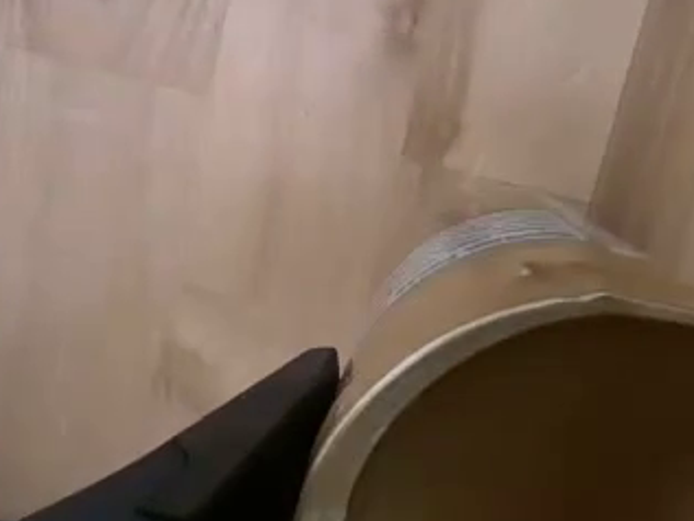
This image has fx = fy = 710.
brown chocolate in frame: no
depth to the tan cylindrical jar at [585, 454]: 71 mm
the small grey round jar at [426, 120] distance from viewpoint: not in frame
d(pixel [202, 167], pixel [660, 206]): 110 mm
